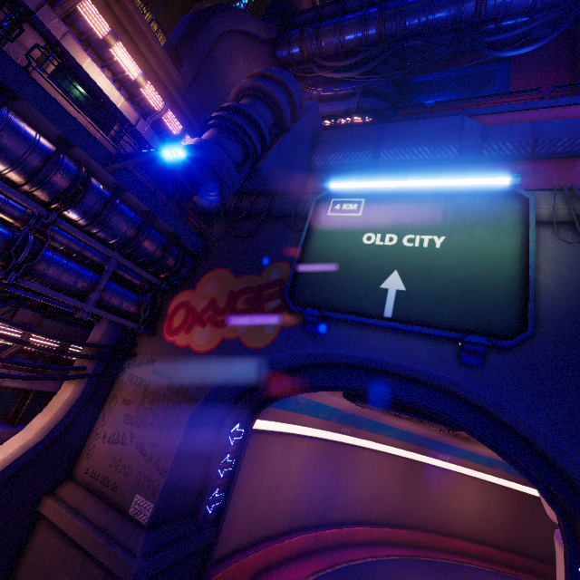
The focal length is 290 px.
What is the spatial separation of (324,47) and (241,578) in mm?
43806

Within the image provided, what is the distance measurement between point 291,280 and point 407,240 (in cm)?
450

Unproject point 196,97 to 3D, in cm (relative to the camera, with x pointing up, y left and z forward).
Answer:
(1517, 739, 2284)

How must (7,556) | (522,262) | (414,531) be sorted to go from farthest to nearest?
(414,531) > (7,556) > (522,262)

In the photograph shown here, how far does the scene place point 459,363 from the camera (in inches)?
349

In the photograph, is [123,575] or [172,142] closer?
[123,575]

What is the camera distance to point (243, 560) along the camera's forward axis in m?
16.0

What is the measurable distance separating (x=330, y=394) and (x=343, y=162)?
1399 centimetres

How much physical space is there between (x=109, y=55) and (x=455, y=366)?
2008 centimetres

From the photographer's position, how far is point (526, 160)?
13070 mm

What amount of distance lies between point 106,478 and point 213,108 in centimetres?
2644

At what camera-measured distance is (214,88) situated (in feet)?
80.2

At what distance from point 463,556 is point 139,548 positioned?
3722 cm

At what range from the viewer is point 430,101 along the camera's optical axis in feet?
93.0

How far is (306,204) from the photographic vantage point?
1320 cm

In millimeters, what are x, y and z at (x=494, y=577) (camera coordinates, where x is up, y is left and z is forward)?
(-27890, -19808, 28109)

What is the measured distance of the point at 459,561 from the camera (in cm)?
2916

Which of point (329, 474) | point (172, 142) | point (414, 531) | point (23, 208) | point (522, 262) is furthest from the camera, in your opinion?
point (414, 531)

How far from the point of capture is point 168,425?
11312 mm

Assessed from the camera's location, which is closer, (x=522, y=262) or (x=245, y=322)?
(x=522, y=262)

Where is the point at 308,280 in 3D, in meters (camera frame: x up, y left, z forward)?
(0.37, -0.72, 11.17)

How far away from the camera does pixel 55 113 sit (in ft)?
27.5

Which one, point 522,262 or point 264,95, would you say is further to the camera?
point 264,95
